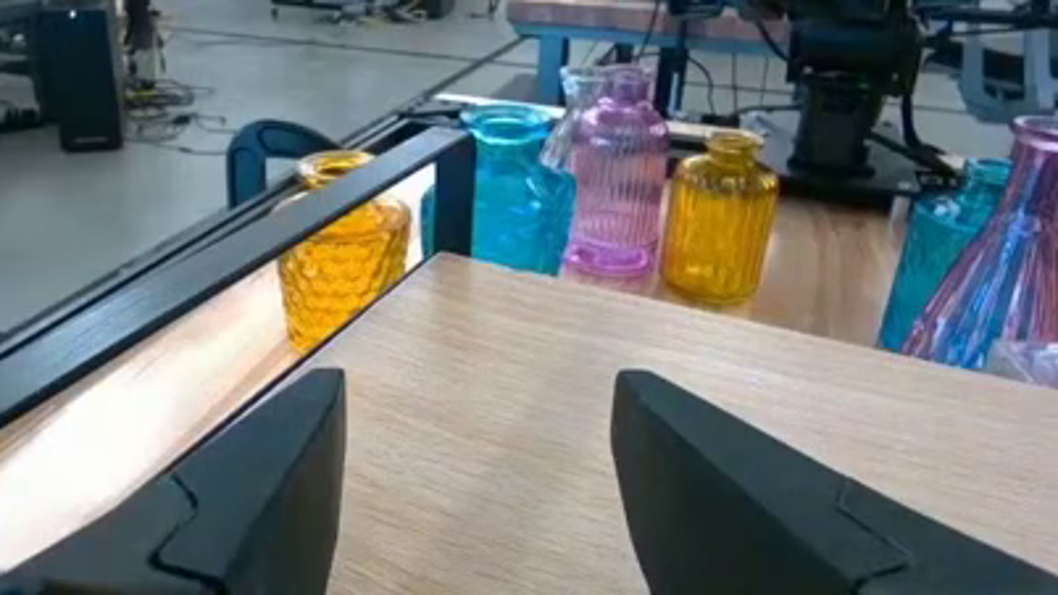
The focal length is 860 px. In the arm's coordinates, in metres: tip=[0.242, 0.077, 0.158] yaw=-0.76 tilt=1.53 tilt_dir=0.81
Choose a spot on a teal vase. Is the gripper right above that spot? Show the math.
Teal vase: pixel (522, 190)
Where the gripper would land: (483, 578)
Offset right in the image ≈ 0.042 m
Offset up in the image ≈ 0.304 m
Image right, in the arm's axes = (cos(yaw), sin(yaw)) = (cos(-0.76), sin(-0.76)) = (0.725, -0.689)
Image up, in the arm's axes = (-sin(yaw), cos(yaw)) = (0.689, 0.725)
Move = offset right × image right + offset up × image up = 0.042 × (0.725, -0.689) + 0.304 × (0.689, 0.725) = (0.240, 0.191) m
New position = tip + move = (0.242, 0.077) + (0.240, 0.191) = (0.482, 0.268) m
Length of the move = √(0.240² + 0.191²) = 0.307 m
Lined up (within 0.02 m)? 0.307 ≥ 0.02, so no
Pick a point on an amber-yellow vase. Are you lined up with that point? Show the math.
Amber-yellow vase: pixel (719, 214)
Where the gripper would land: (483, 578)
Offset right in the image ≈ 0.171 m
Offset up in the image ≈ 0.383 m
Image right, in the arm's axes = (cos(yaw), sin(yaw)) = (cos(-0.76), sin(-0.76)) = (0.725, -0.689)
Image up, in the arm's axes = (-sin(yaw), cos(yaw)) = (0.689, 0.725)
Move = offset right × image right + offset up × image up = 0.171 × (0.725, -0.689) + 0.383 × (0.689, 0.725) = (0.388, 0.160) m
New position = tip + move = (0.242, 0.077) + (0.388, 0.160) = (0.630, 0.237) m
Length of the move = √(0.388² + 0.160²) = 0.420 m
Lined up (within 0.02 m)? 0.420 ≥ 0.02, so no
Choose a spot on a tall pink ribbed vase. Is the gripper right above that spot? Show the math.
Tall pink ribbed vase: pixel (622, 138)
Where the gripper would land: (483, 578)
Offset right in the image ≈ 0.119 m
Offset up in the image ≈ 0.425 m
Image right, in the arm's axes = (cos(yaw), sin(yaw)) = (cos(-0.76), sin(-0.76)) = (0.725, -0.689)
Image up, in the arm's axes = (-sin(yaw), cos(yaw)) = (0.689, 0.725)
Move = offset right × image right + offset up × image up = 0.119 × (0.725, -0.689) + 0.425 × (0.689, 0.725) = (0.379, 0.226) m
New position = tip + move = (0.242, 0.077) + (0.379, 0.226) = (0.621, 0.303) m
Length of the move = √(0.379² + 0.226²) = 0.441 m
Lined up (within 0.02 m)? 0.441 ≥ 0.02, so no
